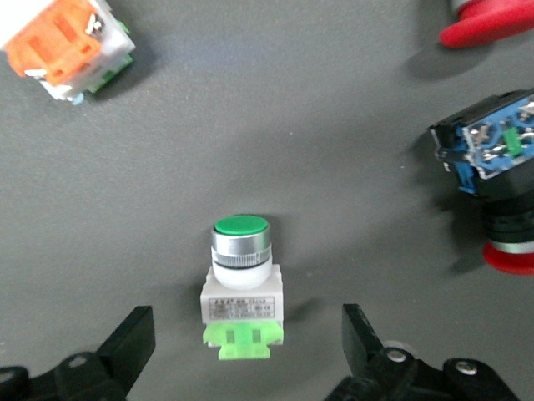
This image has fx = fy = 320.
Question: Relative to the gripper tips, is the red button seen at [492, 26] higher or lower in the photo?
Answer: The red button seen at [492, 26] is higher in the photo.

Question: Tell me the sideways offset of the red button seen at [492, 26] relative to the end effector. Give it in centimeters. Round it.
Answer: 9cm to the right or so.

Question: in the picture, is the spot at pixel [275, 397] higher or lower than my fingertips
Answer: The spot at pixel [275, 397] is lower in the picture.

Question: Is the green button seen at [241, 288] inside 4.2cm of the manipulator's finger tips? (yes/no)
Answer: Yes

